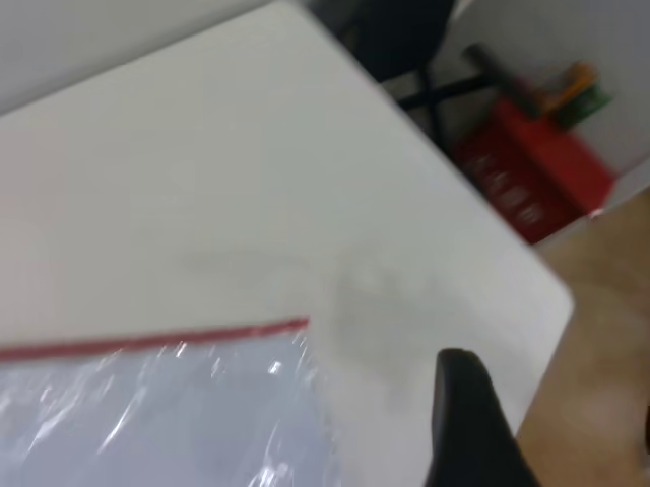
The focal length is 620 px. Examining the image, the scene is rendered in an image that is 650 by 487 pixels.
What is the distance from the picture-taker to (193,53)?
0.746 metres

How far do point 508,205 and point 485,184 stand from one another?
9.0 cm

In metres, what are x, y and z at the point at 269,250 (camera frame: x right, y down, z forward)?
(-0.067, -0.001, 0.667)

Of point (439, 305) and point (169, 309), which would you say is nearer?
point (169, 309)

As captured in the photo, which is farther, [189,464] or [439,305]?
[439,305]

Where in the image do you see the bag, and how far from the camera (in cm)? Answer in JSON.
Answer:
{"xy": [151, 416], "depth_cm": 52.4}

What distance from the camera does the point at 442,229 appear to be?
843mm

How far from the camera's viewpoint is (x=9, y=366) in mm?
485

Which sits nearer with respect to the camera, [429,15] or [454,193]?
[454,193]

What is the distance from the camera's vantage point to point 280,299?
64.5cm

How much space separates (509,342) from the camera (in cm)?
80.7

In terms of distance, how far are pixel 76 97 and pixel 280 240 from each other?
25.1 cm

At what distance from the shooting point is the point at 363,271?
72.6cm

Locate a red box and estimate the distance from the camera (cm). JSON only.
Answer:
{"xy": [528, 172], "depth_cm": 170.8}

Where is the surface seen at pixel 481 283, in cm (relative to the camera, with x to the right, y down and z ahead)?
(20.1, 4.4, 83.4)

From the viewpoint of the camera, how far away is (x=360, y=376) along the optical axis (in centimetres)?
65.5

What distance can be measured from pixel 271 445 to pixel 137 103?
0.380 m

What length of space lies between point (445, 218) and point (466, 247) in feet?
0.159

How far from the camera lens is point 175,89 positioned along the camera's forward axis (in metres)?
0.704
